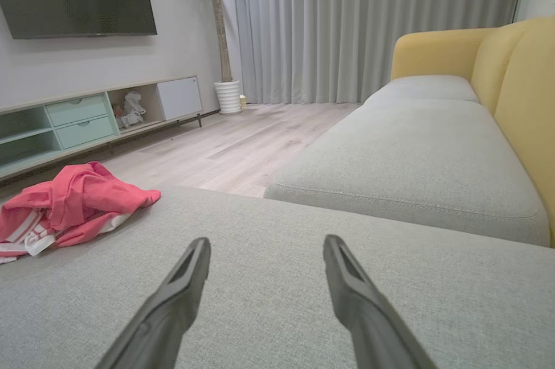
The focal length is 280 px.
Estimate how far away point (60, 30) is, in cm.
193.1
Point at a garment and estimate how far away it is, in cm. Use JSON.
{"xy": [69, 209], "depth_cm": 39.4}
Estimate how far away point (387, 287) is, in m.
0.280
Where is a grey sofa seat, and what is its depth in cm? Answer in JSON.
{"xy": [509, 306], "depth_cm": 24.9}
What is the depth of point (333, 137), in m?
0.857
